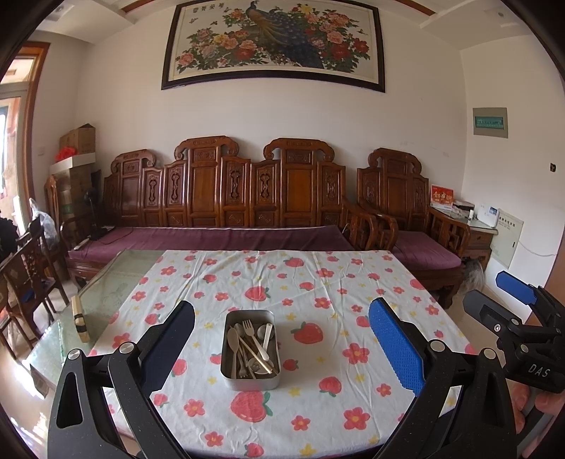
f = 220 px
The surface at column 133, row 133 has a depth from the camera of 138.5cm.
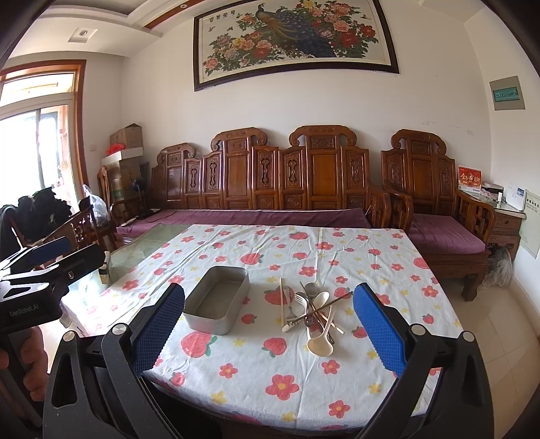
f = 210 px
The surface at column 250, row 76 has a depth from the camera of 141.3cm.
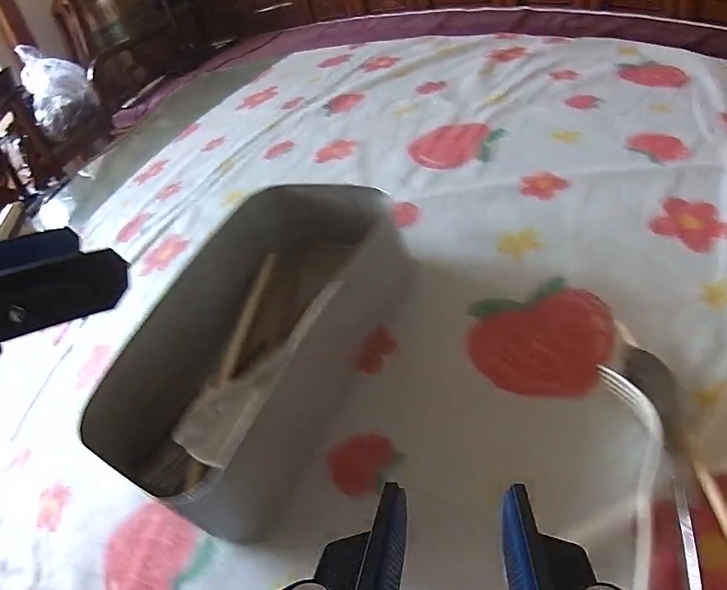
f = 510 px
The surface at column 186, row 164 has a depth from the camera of 59.7cm.
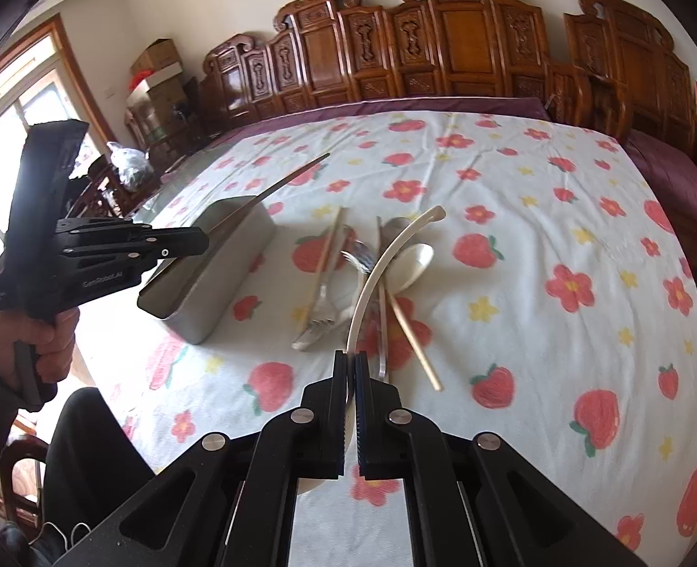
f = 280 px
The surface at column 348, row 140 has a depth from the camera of 54.0cm.
